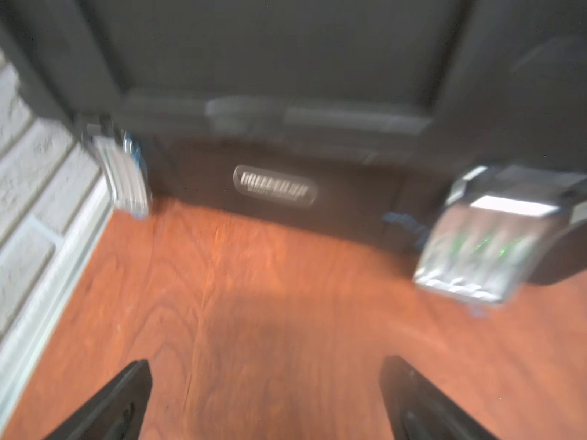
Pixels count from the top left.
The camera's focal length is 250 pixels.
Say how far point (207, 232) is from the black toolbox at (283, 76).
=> Around 0.151 m
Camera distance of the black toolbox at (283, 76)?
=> Around 0.109 m
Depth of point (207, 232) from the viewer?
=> Around 0.220 m
